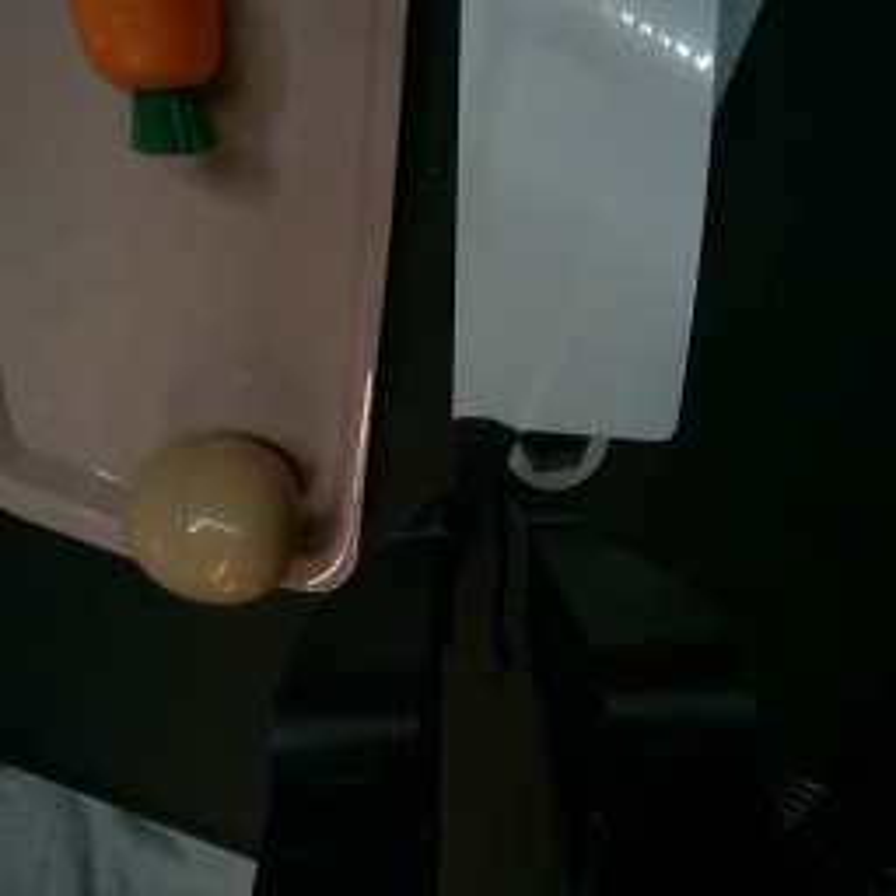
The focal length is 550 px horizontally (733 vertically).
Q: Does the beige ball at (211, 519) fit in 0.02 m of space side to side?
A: No
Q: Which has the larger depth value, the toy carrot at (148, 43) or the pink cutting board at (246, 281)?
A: pink cutting board
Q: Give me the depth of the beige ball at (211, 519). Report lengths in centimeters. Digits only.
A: 16
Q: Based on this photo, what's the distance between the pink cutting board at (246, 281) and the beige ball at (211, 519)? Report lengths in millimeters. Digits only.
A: 55
